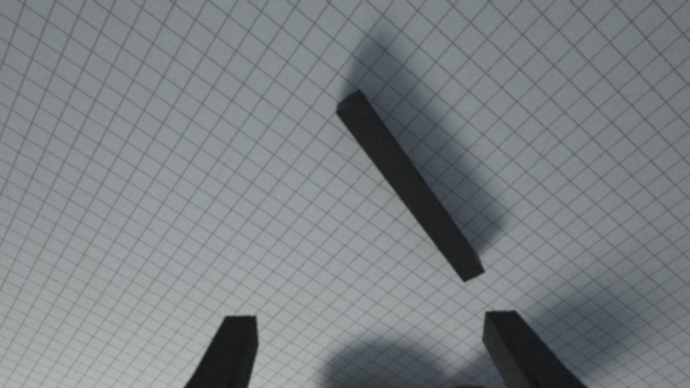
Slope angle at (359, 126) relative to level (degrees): 0 deg
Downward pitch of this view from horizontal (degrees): 61 deg
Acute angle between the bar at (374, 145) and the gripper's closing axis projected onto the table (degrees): 54 deg
